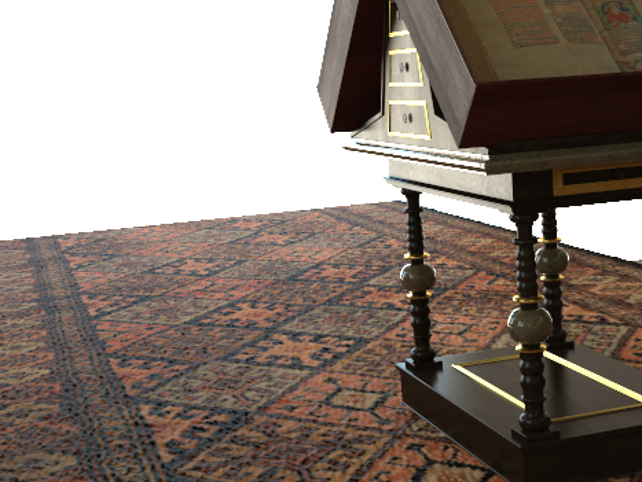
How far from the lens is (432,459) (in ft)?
15.0

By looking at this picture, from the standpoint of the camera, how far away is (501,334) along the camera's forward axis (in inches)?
256

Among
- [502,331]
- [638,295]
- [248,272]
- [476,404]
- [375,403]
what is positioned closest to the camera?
[476,404]

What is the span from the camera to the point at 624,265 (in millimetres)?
8291

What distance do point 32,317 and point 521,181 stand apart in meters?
4.92

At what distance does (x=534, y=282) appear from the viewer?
160 inches

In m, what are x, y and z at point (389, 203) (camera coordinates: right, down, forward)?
(0.74, -0.40, 13.17)

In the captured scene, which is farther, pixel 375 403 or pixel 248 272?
pixel 248 272

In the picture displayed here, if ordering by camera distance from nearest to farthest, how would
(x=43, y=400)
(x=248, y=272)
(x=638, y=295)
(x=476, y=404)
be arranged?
(x=476, y=404) < (x=43, y=400) < (x=638, y=295) < (x=248, y=272)

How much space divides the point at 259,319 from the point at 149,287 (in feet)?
5.62

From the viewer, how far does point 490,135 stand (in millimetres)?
3763

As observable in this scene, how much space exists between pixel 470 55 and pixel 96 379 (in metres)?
3.30

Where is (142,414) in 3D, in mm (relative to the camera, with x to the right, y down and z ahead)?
(-788, 771, 5560)

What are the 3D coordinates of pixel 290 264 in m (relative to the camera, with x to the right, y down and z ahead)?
(-0.23, 0.18, 9.51)

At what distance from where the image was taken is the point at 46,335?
7524 mm

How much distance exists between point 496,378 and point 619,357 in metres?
1.12

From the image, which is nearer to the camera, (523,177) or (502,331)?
(523,177)

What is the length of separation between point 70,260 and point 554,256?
20.4 ft

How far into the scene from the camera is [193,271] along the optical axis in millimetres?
9550

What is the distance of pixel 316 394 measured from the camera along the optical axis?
5628 mm

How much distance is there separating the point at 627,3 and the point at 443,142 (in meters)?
0.78

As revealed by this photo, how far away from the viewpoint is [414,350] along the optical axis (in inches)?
207

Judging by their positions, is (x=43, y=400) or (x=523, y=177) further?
(x=43, y=400)
